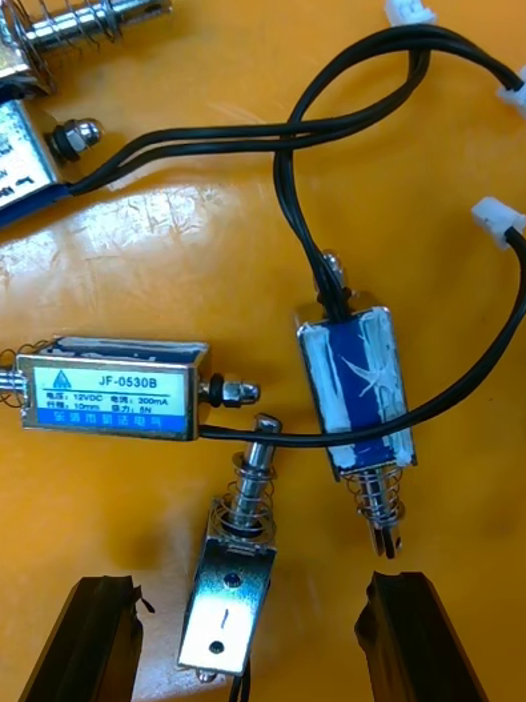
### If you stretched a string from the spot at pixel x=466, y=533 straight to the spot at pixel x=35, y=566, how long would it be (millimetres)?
92 millimetres

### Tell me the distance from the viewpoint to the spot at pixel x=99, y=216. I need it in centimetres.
9.4 centimetres

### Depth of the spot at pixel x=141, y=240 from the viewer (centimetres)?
9.5 centimetres

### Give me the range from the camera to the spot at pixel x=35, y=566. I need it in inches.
4.4 inches

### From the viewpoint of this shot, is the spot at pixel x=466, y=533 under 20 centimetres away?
yes

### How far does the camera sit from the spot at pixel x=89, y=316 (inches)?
3.9 inches

